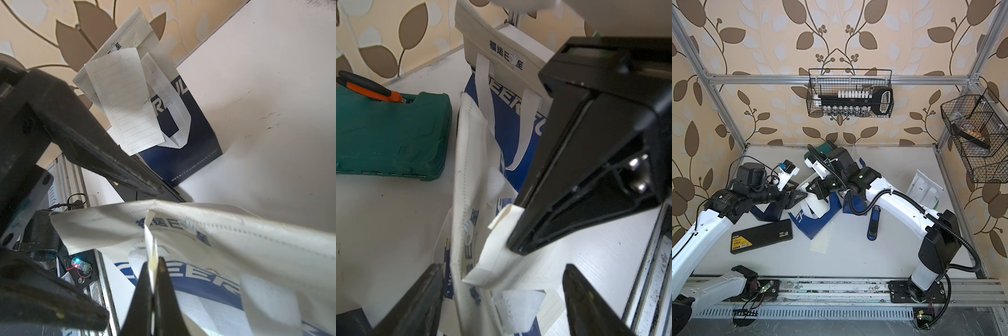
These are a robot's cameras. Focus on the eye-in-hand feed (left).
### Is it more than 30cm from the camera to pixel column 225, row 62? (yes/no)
Yes

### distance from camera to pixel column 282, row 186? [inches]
12.8in

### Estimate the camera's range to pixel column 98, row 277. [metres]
0.395m

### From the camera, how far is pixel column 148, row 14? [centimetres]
47.1cm

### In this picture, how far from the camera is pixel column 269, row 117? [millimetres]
376mm

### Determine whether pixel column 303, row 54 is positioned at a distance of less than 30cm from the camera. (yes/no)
No

